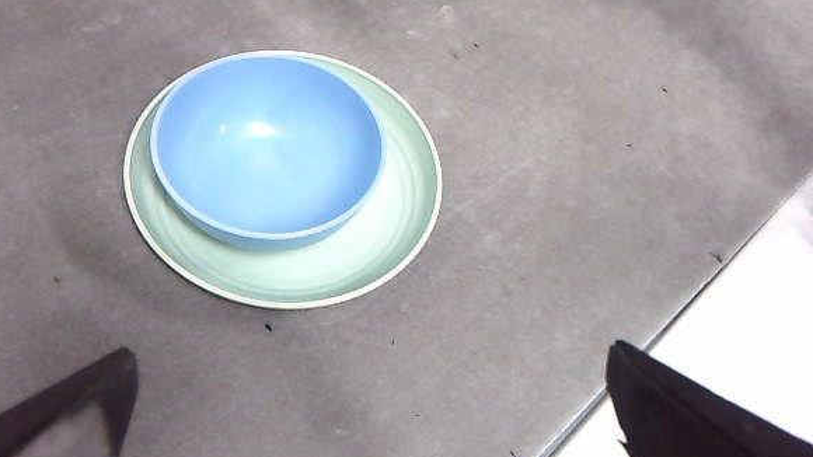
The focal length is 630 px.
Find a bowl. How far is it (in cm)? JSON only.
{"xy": [265, 145], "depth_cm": 43.5}
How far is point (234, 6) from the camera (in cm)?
51.1
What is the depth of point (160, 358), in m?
0.356
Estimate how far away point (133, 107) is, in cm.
44.5
